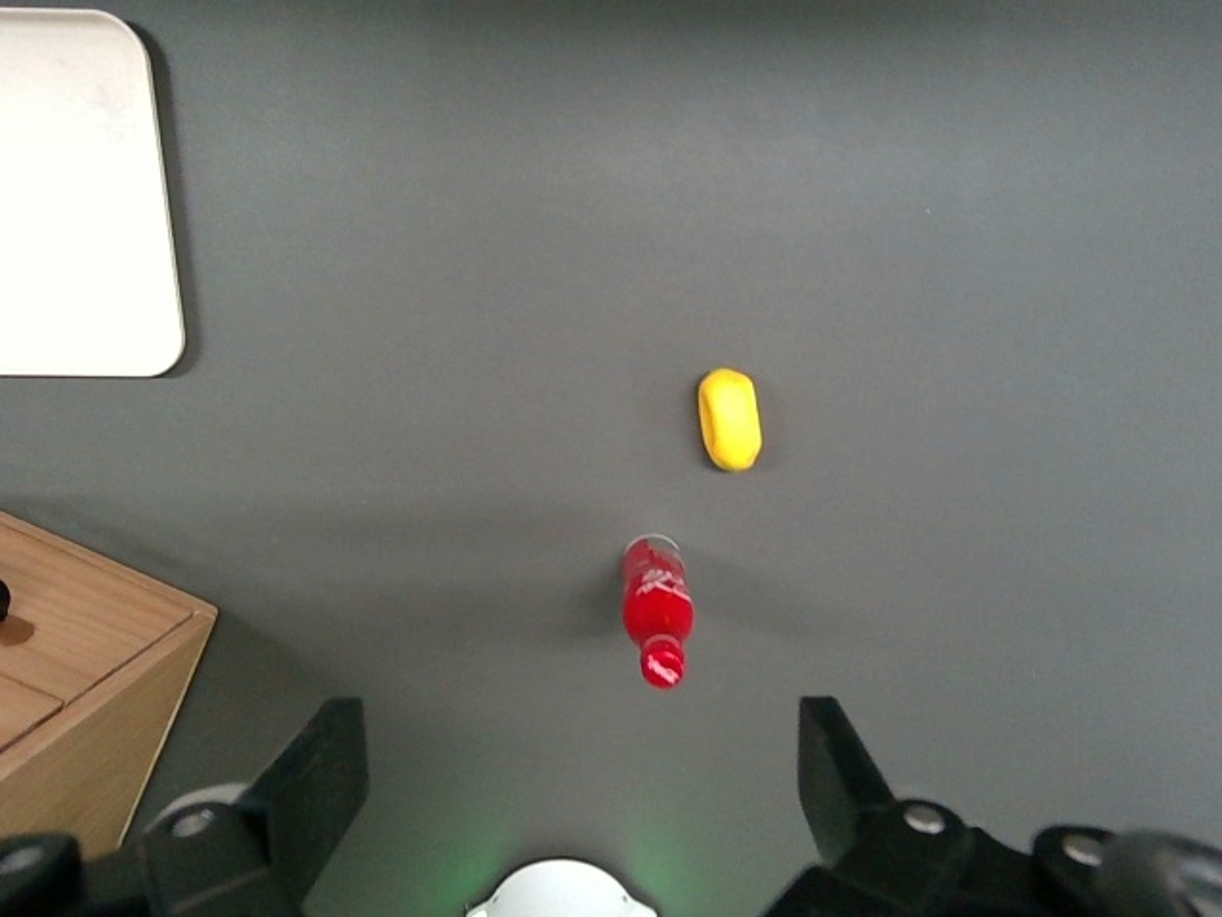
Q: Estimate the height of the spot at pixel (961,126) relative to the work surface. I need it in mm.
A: 0
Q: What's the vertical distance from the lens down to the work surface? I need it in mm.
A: 608
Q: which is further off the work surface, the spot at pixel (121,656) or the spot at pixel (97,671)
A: spot at pixel (97,671)
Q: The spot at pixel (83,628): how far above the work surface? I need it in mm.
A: 95
